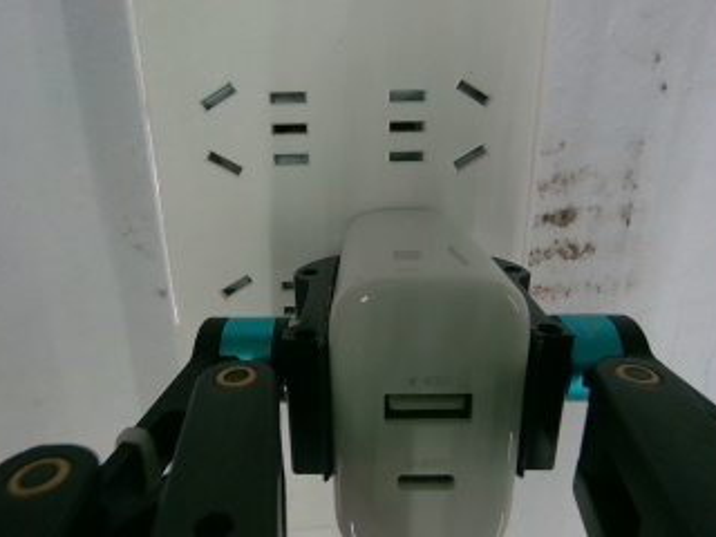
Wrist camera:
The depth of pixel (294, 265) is 114 mm.
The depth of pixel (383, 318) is 69 mm.
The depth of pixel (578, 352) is 83 mm.
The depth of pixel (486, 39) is 101 mm.
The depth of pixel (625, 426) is 61 mm.
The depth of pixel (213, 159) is 104 mm.
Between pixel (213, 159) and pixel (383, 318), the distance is 58 mm.
